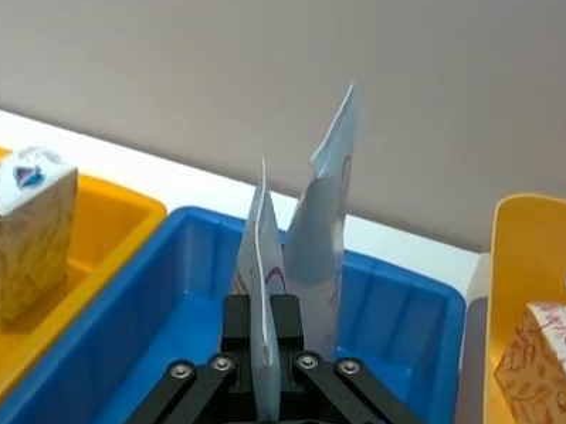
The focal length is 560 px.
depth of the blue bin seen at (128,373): 29 centimetres
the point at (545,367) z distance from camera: 30 centimetres
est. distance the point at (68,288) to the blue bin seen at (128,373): 7 centimetres
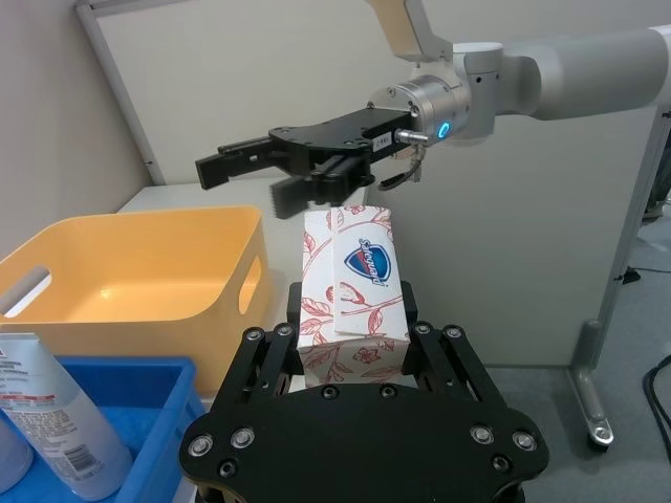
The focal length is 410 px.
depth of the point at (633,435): 106 centimetres
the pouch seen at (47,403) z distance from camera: 29 centimetres
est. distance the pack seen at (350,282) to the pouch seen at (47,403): 27 centimetres
